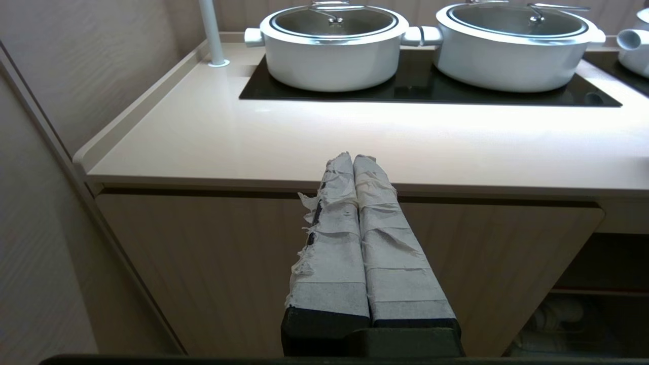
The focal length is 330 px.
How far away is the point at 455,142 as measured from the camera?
57.2cm

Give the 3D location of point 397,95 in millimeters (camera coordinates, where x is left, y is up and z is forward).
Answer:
(-159, 201, 721)

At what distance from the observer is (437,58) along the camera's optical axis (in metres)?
0.81

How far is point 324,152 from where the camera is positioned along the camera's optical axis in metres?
0.55

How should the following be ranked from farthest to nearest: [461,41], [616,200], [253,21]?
1. [253,21]
2. [461,41]
3. [616,200]

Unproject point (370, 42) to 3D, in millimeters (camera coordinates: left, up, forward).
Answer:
(-90, 285, 651)

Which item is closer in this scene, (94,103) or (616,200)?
(616,200)

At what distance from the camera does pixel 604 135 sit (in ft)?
1.95

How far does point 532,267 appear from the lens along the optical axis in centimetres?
58.5

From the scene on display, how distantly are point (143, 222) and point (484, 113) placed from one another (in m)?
0.66

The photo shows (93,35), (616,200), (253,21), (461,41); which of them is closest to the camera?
(616,200)

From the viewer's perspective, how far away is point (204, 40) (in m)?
1.06

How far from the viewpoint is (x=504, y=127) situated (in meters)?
0.61

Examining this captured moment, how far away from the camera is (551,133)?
599 mm

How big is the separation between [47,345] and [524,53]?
1.00 meters

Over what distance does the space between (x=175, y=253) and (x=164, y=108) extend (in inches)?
11.58

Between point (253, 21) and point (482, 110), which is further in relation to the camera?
point (253, 21)

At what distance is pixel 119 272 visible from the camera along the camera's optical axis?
679 millimetres

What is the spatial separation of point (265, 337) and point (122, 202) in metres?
0.47

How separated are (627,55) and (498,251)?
644 millimetres

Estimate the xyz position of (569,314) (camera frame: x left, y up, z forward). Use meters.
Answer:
(-0.736, -0.383, 0.988)

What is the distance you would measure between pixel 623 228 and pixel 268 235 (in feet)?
1.94
